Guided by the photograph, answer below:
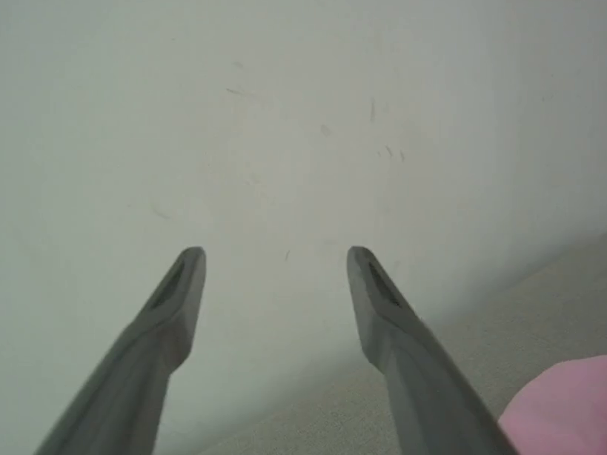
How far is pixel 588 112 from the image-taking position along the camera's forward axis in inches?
20.16

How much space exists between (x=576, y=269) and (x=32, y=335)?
0.60m

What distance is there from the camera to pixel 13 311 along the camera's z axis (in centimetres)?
29.3

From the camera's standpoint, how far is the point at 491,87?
427 mm

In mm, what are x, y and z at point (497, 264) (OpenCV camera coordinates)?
(283, 54, 547)

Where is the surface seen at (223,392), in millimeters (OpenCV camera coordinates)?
(-93, 190, 428)

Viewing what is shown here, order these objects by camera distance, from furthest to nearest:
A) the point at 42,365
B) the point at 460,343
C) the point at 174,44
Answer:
the point at 460,343, the point at 42,365, the point at 174,44

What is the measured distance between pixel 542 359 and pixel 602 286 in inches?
5.86

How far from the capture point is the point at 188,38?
10.70 inches

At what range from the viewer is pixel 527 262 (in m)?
0.57

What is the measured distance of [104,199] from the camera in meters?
0.29

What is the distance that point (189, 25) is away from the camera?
0.27m

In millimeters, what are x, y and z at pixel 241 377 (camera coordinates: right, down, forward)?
(-73, 174, 431)

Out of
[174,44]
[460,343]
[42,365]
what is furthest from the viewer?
[460,343]

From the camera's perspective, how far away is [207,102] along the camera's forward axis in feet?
0.97

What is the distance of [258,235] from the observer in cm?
36.3

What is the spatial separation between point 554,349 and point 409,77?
31.0cm

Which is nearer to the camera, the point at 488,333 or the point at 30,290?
the point at 30,290

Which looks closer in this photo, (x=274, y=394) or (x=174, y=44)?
(x=174, y=44)

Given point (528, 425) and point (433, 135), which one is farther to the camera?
point (433, 135)

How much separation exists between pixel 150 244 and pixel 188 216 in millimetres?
42

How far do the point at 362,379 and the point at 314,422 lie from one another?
0.07 m

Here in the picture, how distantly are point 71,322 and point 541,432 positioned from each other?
0.40 m
